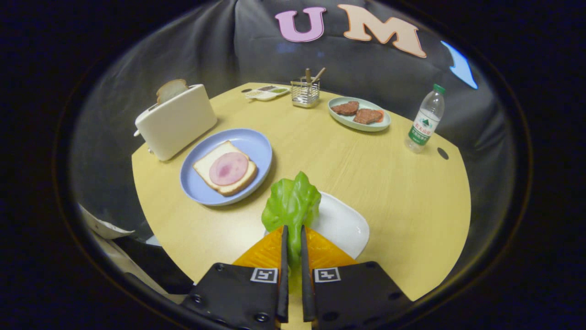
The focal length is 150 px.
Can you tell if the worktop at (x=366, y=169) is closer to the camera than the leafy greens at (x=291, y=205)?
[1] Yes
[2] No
2
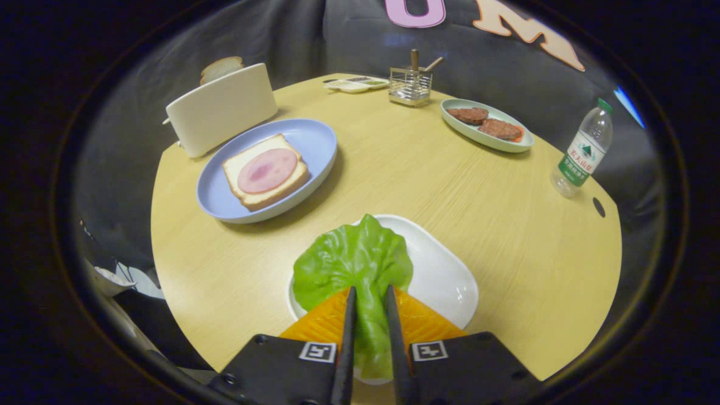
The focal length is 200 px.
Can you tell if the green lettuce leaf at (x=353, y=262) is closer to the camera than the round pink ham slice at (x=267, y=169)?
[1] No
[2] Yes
2
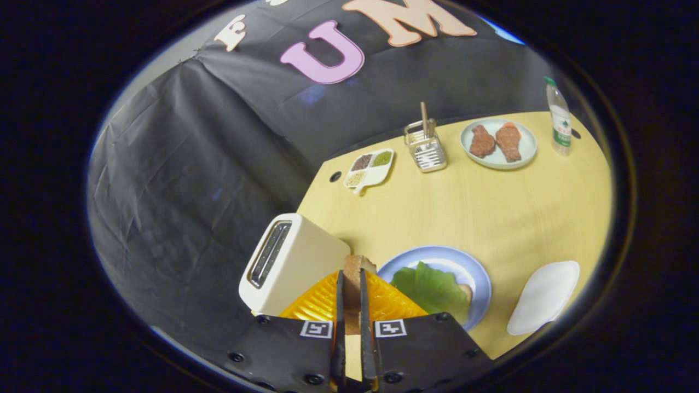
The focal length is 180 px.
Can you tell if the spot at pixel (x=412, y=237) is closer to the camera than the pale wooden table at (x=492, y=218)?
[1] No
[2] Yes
1
